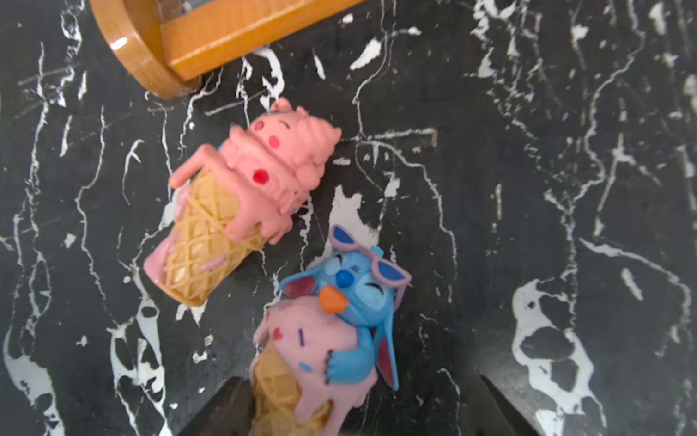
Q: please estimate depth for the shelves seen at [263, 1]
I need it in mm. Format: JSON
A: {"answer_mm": 114}
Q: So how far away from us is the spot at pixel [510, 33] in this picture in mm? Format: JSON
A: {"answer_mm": 123}
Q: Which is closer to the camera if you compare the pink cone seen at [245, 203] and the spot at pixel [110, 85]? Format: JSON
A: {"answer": "pink cone seen at [245, 203]"}
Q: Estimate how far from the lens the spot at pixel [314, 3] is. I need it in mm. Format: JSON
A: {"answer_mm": 112}
